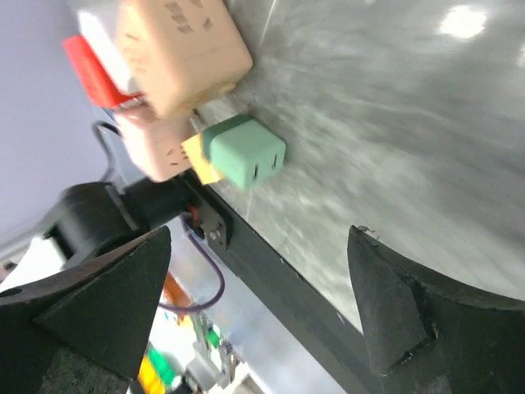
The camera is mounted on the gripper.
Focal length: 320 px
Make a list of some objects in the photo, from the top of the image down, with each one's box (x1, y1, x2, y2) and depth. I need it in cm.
red plastic object: [62, 35, 141, 108]; 27.5 cm
green block: [203, 114, 251, 161]; 21.3 cm
green block: [209, 120, 286, 190]; 20.1 cm
green block: [206, 329, 221, 349]; 81.9 cm

